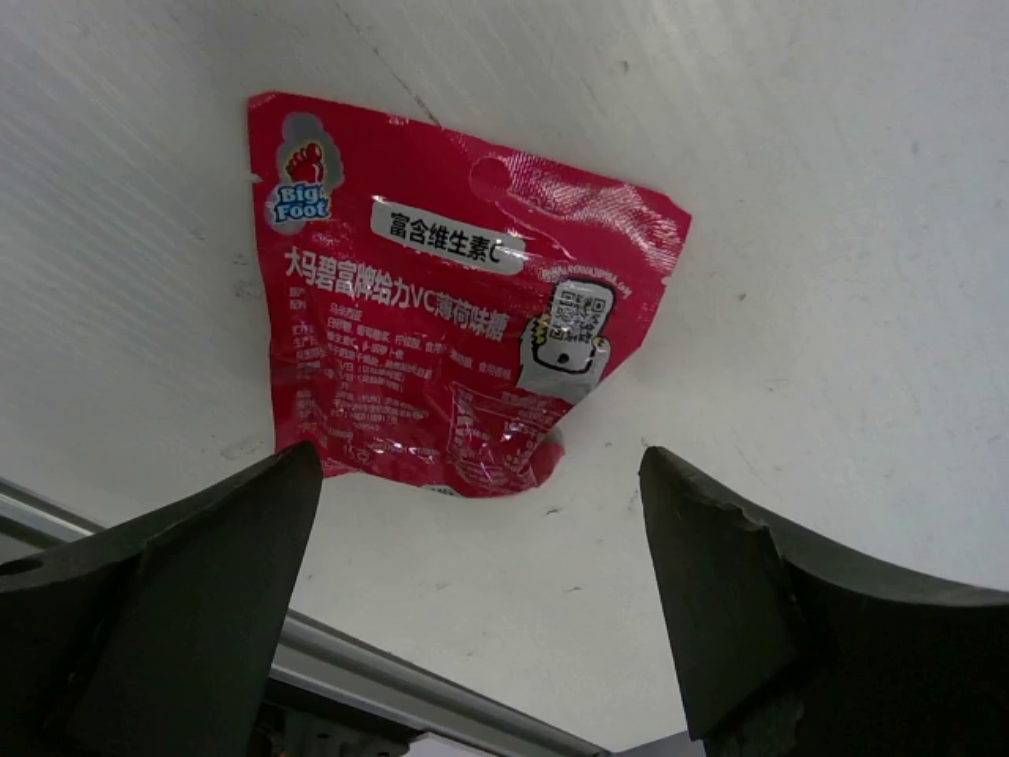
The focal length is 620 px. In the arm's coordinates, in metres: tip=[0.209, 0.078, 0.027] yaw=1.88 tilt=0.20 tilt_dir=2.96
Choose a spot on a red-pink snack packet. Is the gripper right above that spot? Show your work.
Red-pink snack packet: at (461, 283)
Going straight down, the gripper lands at: (478, 453)
Error right in the picture ≈ -0.002 m
Error up in the picture ≈ 0.044 m
Picture right, in the arm's axes = (cos(yaw), sin(yaw)) = (cos(1.88), sin(1.88)) = (-0.304, 0.953)
Picture up, in the arm's axes = (-sin(yaw), cos(yaw)) = (-0.953, -0.304)
Move = error right * picture right + error up * picture up = -0.002 * (-0.304, 0.953) + 0.044 * (-0.953, -0.304) = (-0.041, -0.015) m
Target = tip + move = (0.209, 0.078) + (-0.041, -0.015) = (0.168, 0.063) m
Distance to move = sqrt((-0.041)^2 + (-0.015)^2) = 0.044 m
Lined up (within 0.02 m)? 0.044 >= 0.02, so no
